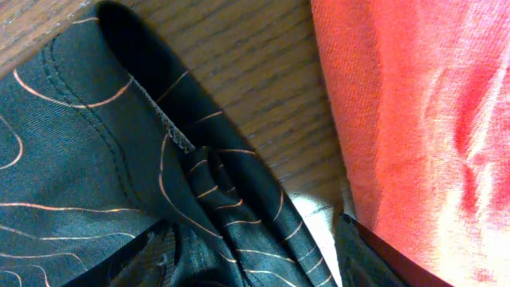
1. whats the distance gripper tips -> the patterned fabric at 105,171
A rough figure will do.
Around 2 inches to the patterned fabric at 105,171.
